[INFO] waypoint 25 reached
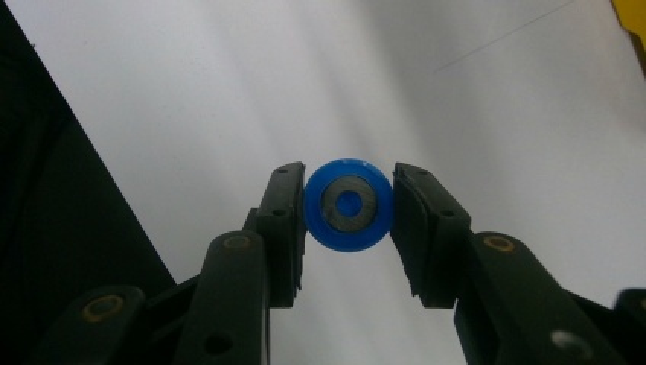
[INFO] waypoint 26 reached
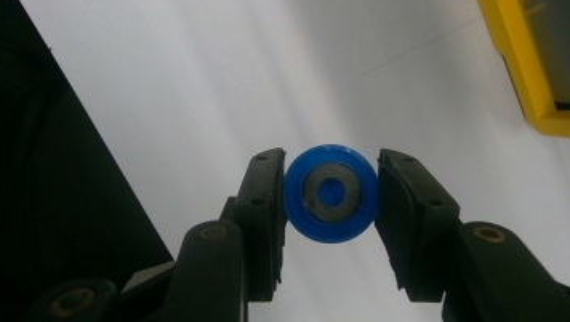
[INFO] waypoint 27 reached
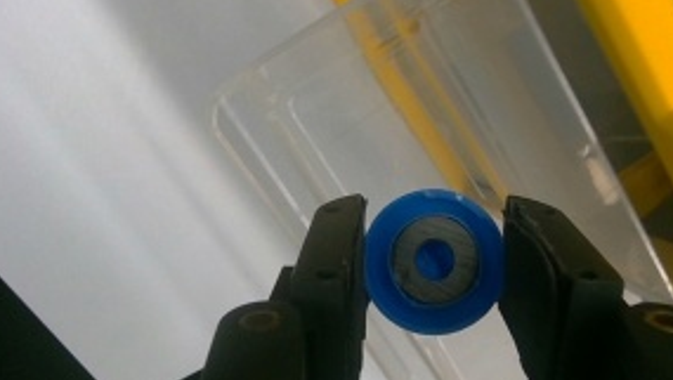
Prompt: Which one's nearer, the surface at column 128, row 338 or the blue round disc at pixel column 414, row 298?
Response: the blue round disc at pixel column 414, row 298

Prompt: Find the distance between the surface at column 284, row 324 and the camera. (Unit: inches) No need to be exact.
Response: roughly 3in

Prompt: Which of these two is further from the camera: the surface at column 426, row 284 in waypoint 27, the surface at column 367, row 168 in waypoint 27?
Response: the surface at column 367, row 168 in waypoint 27

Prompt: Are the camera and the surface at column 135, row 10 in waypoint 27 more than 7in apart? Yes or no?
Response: yes

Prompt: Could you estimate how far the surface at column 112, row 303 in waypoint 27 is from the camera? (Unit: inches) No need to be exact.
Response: roughly 17in

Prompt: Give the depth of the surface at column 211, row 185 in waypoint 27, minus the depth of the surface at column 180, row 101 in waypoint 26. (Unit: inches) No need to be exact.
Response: 5in

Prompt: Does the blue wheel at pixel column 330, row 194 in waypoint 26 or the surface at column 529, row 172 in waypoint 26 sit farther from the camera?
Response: the surface at column 529, row 172 in waypoint 26

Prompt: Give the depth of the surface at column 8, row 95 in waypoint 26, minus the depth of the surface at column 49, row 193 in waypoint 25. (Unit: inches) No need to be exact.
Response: 3in

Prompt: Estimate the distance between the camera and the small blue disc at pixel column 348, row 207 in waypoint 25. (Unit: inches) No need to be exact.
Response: roughly 4in

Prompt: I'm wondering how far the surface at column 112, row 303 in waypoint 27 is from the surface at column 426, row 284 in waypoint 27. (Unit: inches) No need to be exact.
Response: roughly 15in

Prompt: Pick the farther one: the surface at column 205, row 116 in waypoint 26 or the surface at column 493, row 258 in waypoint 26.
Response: the surface at column 205, row 116 in waypoint 26

